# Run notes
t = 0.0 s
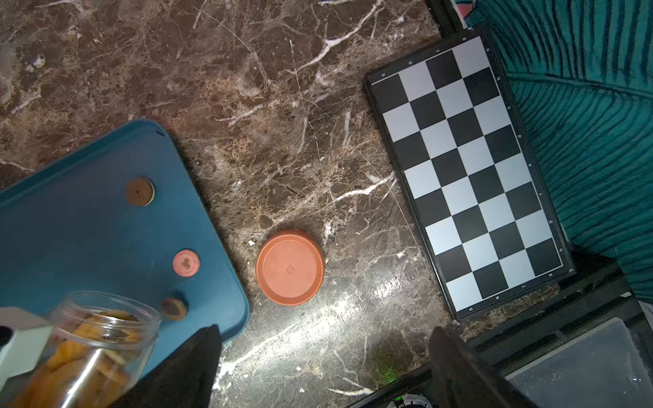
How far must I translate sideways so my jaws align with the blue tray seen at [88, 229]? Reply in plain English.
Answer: Probably 28.8cm left.
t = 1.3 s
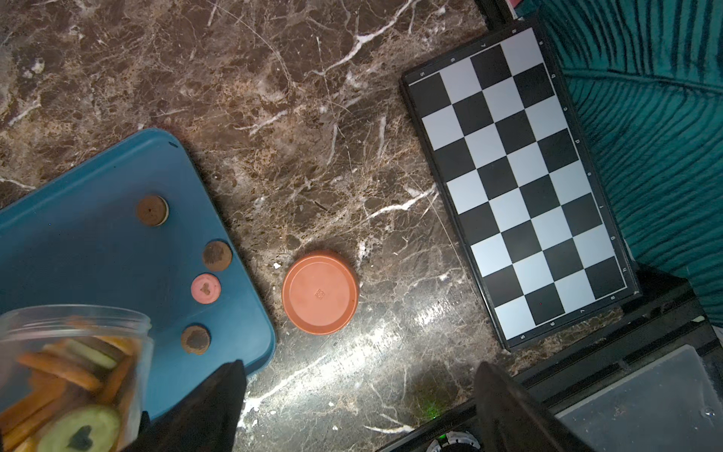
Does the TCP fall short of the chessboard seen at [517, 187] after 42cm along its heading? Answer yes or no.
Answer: No.
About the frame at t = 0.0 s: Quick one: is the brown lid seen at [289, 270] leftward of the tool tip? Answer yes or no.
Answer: Yes.
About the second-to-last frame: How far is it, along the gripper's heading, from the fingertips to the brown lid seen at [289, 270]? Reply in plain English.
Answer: Roughly 14.5cm ahead of the tips.
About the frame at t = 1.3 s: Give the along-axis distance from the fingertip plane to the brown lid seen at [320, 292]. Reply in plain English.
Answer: About 14.7cm along the axis.
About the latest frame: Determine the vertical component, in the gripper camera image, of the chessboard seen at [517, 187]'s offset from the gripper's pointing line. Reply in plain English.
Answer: You need 1.5cm up.
